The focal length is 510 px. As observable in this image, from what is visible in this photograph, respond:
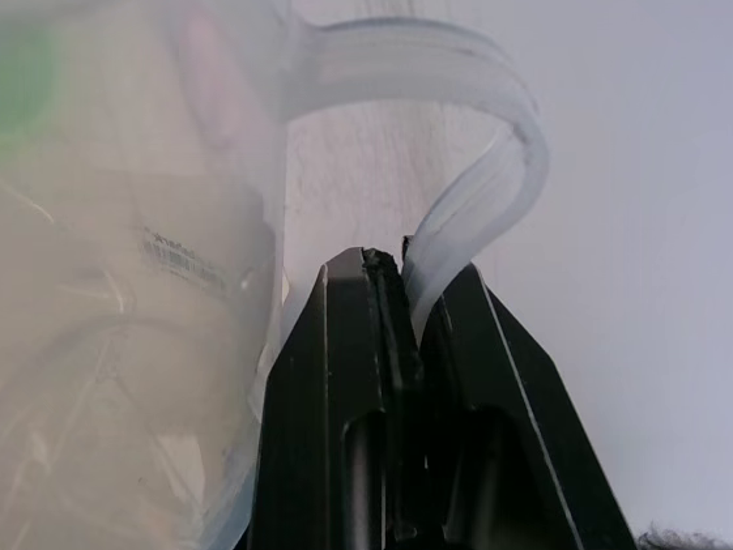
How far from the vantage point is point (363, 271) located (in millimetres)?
73

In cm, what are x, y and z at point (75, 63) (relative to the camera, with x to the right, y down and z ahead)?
(-9.1, -6.6, 15.3)

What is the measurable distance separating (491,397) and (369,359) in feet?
0.047

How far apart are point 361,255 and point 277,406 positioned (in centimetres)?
2.8

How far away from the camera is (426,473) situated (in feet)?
0.208

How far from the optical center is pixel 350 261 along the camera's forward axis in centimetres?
7.6

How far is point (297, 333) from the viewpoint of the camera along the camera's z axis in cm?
6.7

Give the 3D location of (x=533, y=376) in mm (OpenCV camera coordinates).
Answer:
(20, 12, 62)

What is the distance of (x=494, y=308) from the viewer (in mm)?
68

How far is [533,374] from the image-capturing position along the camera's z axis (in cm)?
6.2

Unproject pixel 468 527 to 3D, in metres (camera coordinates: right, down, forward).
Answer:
(0.012, 0.030, 0.062)

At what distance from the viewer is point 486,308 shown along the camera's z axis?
2.63 inches

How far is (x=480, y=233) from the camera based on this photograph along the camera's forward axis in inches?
2.94

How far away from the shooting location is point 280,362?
64 millimetres
